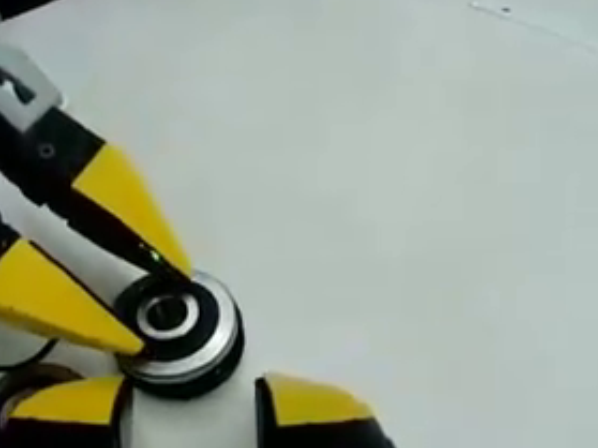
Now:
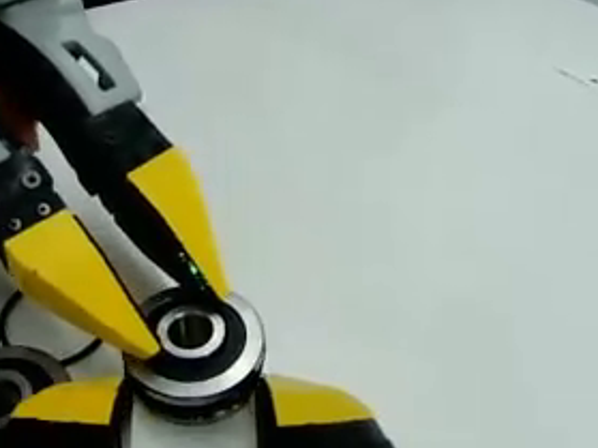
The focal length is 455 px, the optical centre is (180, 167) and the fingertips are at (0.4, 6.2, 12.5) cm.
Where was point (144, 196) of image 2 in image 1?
[92, 200]
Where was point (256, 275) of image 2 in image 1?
[218, 256]
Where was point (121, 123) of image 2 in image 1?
[50, 132]
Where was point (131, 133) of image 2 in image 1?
[64, 141]
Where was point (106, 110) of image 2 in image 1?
[33, 123]
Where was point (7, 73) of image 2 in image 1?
out of view
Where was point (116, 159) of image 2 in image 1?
[56, 171]
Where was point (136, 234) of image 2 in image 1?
[93, 233]
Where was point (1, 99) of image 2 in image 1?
out of view
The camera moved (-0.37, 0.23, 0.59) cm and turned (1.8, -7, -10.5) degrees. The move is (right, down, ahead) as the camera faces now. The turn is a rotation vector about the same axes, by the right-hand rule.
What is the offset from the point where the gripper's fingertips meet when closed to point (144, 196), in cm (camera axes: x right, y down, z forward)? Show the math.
Match in image 1: (92, 200)
Lens distortion: small
Corrected for the turn = (92, 200) rotated by (-1.8, 7, 10.5) degrees = (142, 202)
Shift in y = 202 - 196 = 6 px, too small to triangulate
Depth ≈ 13.3 cm
Right of the camera = (x - centre x) × depth / focal length = (144 - 180) × 13.3 / 455 = -1.1 cm
Down from the camera = (y - centre y) × depth / focal length = (196 - 167) × 13.3 / 455 = 0.8 cm
From the fingertips = (right, down, depth) - fingertips = (-1.1, 0.8, 13.3) - (0.4, 6.2, 12.5) = (-1.5, -5.4, 0.8) cm
Would the fingertips close on that exact spot? no
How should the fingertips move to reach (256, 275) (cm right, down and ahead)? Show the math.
Match in image 1: (218, 256)
Lens distortion: too large to triangulate
Depth ≈ 16.4 cm
Right of the camera = (x - centre x) × depth / focal length = (256 - 180) × 16.4 / 455 = 2.7 cm
Down from the camera = (y - centre y) × depth / focal length = (275 - 167) × 16.4 / 455 = 3.9 cm
From the fingertips = (right, down, depth) - fingertips = (2.7, 3.9, 16.4) - (0.4, 6.2, 12.5) = (2.3, -2.3, 3.9) cm
Would the fingertips close on that exact spot? no
